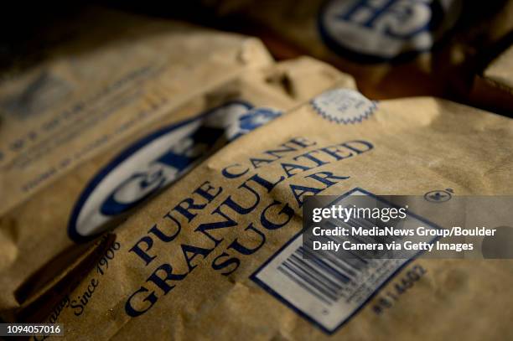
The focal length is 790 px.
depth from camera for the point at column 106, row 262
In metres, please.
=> 0.275 metres from the camera.
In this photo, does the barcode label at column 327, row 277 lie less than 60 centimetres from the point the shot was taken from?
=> Yes
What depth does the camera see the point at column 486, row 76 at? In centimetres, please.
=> Roughly 30.5 centimetres.
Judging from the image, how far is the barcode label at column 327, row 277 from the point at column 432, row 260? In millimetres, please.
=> About 33 millimetres apart.
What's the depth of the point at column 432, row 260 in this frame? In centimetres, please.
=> 24.1 centimetres or so.
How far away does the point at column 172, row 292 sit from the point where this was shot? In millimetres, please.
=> I'd estimate 260 millimetres.
